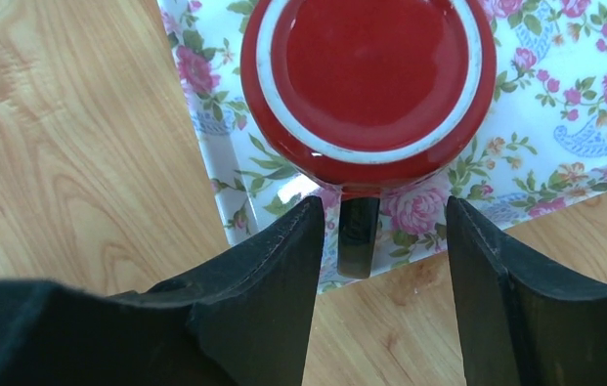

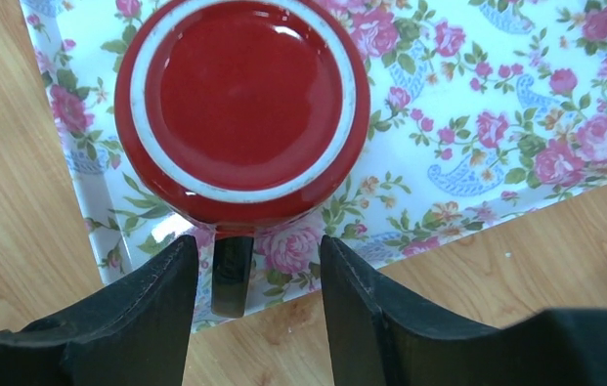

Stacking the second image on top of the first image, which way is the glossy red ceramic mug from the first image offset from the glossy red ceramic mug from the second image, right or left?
Right.
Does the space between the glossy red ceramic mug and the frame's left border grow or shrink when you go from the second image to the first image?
Grow.
